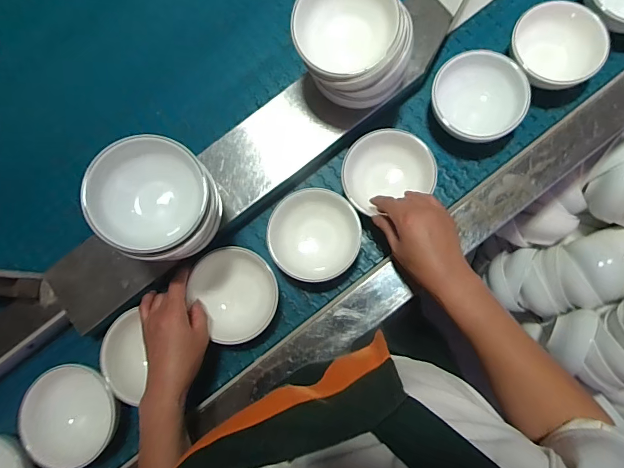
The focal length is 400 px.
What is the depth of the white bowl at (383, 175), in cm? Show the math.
Endpoints: (341, 172), (437, 172)
Physical size ≈ 12.4 cm
Size in pixels = 437 − 341 = 96 px
Depth = focal length × physical size ÷ size in pixels = 400 × 12.4 ÷ 96 = 51.7 cm
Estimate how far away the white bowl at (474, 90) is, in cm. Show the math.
Endpoints: (431, 96), (531, 96)
Physical size ≈ 13.2 cm
Size in pixels = 531 − 431 = 100 px
Depth = focal length × physical size ÷ size in pixels = 400 × 13.2 ÷ 100 = 52.8 cm
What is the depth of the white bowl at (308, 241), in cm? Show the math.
Endpoints: (266, 236), (362, 236)
Physical size ≈ 12.3 cm
Size in pixels = 362 − 266 = 96 px
Depth = focal length × physical size ÷ size in pixels = 400 × 12.3 ÷ 96 = 51.2 cm
